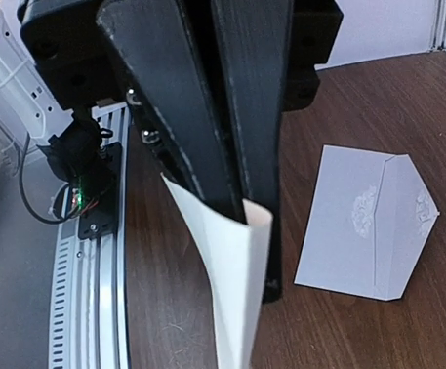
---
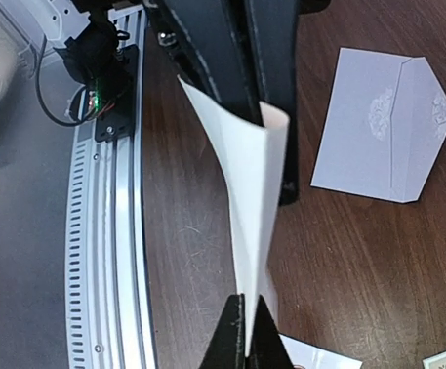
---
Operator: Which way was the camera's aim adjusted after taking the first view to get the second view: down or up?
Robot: Down.
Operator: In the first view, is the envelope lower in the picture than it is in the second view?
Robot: Yes.
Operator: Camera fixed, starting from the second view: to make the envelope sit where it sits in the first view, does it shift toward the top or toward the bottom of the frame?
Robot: Toward the bottom.
